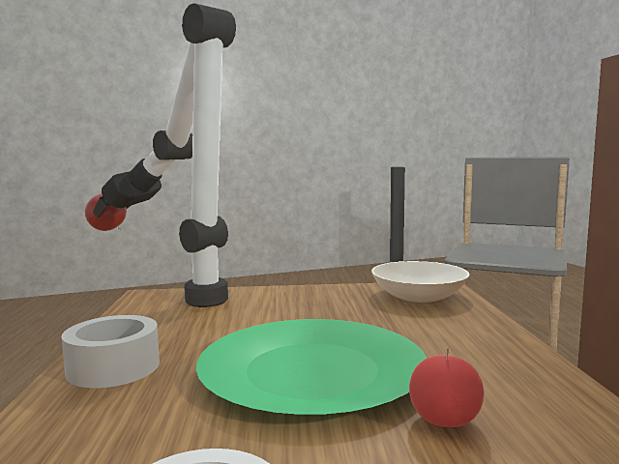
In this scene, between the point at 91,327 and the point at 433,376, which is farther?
the point at 91,327

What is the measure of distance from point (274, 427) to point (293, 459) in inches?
2.11

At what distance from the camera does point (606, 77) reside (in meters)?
0.938

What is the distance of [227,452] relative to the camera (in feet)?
1.183

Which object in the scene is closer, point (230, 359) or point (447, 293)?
point (230, 359)

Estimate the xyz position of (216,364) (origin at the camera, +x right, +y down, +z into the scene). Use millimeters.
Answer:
(-106, 151, 589)

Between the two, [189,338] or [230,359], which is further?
[189,338]

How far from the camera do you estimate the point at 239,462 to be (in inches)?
13.75

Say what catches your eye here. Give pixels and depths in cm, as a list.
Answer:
- plate (309, 366): 60.4 cm
- bowl (420, 275): 95.2 cm

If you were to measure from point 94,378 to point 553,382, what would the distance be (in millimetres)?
502

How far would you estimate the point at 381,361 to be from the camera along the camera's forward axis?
61.2 cm

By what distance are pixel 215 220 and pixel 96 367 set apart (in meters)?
0.338

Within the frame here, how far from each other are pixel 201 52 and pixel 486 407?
0.612m

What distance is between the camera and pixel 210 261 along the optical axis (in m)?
0.850

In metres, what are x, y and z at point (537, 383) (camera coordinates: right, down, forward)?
(0.248, 0.165, 0.564)

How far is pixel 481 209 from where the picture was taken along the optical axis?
232.9cm

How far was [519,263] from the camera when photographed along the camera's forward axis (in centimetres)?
196.2

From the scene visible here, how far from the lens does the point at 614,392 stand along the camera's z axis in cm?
93.6
